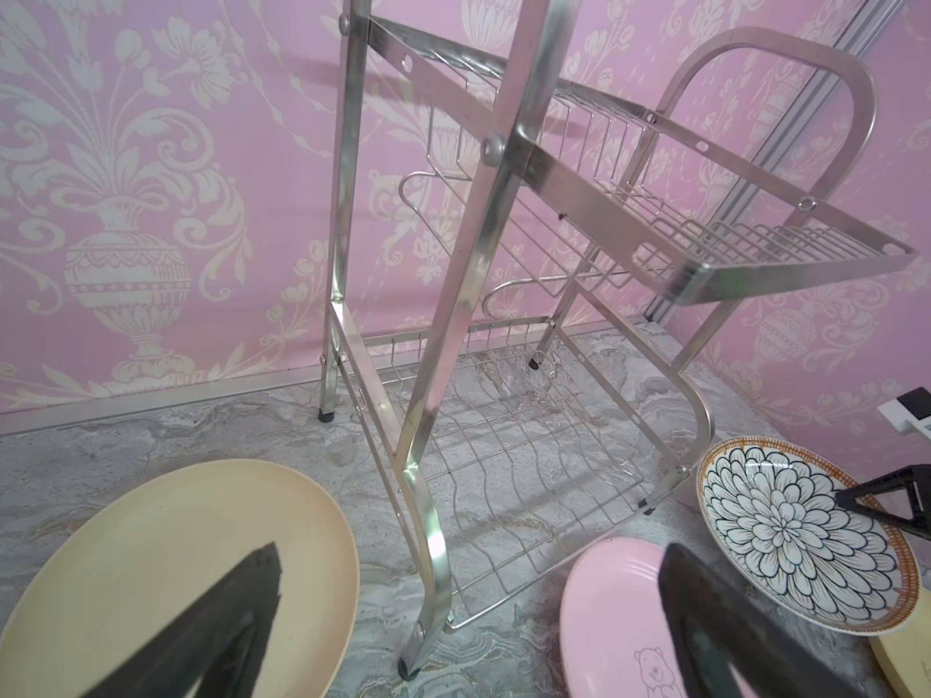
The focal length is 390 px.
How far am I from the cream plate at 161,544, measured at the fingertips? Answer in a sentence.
Measured at the fingertips, my distance to the cream plate at 161,544 is 0.314 m.

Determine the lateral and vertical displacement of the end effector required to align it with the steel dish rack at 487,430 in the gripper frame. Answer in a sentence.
To line the gripper up with the steel dish rack at 487,430 in its own frame, it should move 0.026 m right and 0.217 m down.

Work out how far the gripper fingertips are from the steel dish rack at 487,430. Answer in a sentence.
The distance from the fingertips to the steel dish rack is 0.389 m.

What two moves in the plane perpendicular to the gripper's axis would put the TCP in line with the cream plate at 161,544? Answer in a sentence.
The sideways and vertical offset from the gripper's axis to the cream plate at 161,544 is 0.226 m left and 0.168 m down.

